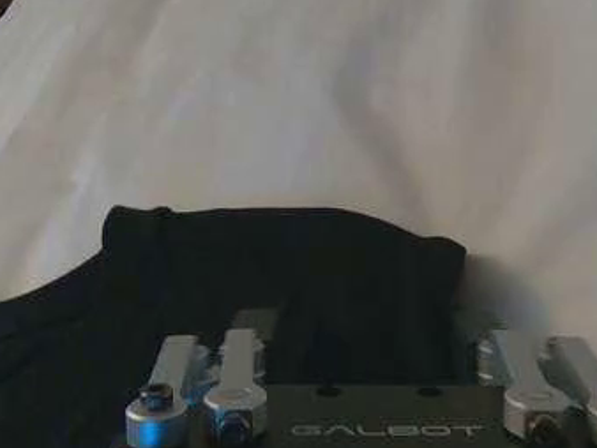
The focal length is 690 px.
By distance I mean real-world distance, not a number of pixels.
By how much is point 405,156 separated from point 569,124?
0.196 ft

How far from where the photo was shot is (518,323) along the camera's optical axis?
7.43 inches

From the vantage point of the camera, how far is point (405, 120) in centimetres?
26.0

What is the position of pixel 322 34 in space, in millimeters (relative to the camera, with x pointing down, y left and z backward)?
(-93, -12, -334)

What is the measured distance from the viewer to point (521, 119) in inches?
8.93

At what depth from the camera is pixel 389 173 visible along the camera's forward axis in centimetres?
25.0

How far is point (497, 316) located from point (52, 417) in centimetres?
16.6

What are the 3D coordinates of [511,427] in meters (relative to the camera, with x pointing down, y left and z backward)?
(0.037, -0.039, -0.127)

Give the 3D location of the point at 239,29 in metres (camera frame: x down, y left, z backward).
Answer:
(-0.114, 0.034, -0.400)

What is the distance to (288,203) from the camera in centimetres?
27.0

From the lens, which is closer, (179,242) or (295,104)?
(179,242)

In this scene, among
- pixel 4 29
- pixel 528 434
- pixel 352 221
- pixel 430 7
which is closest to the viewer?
pixel 528 434

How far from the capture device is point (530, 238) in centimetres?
20.0

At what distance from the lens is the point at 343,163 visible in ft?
0.87

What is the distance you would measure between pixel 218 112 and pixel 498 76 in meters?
0.15

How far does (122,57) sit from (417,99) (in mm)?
298

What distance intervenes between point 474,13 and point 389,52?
3.9 centimetres

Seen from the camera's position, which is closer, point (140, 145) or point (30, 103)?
point (140, 145)

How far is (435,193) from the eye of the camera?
232mm

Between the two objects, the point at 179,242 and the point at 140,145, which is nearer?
the point at 179,242

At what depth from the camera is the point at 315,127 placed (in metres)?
0.29

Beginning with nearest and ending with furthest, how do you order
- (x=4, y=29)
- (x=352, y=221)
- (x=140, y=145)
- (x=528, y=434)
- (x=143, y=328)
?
(x=528, y=434)
(x=352, y=221)
(x=143, y=328)
(x=140, y=145)
(x=4, y=29)
